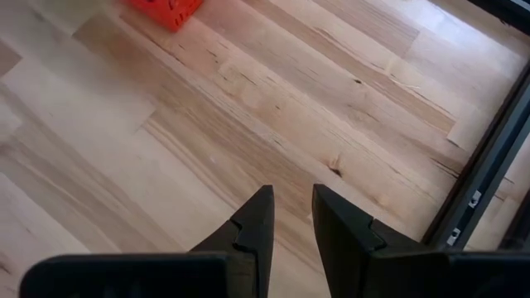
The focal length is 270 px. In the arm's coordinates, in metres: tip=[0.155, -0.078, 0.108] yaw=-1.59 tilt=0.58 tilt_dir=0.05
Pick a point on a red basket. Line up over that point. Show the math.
Red basket: pixel (171, 19)
Going straight down, the gripper lands at: (289, 204)
Error right in the picture: about -0.107 m
Error up in the picture: about 0.165 m
Picture right, in the arm's axes = (cos(yaw), sin(yaw)) = (cos(-1.59), sin(-1.59)) = (-0.019, -1.000)
Picture up, in the arm's axes = (-sin(yaw), cos(yaw)) = (1.000, -0.019)
Move = error right * picture right + error up * picture up = -0.107 * (-0.019, -1.000) + 0.165 * (1.000, -0.019) = (0.167, 0.104) m
Target = tip + move = (0.155, -0.078) + (0.167, 0.104) = (0.322, 0.026) m
Distance to move = sqrt(0.167^2 + 0.104^2) = 0.197 m
Lined up before moving (within 0.02 m)? 0.197 >= 0.02, so no
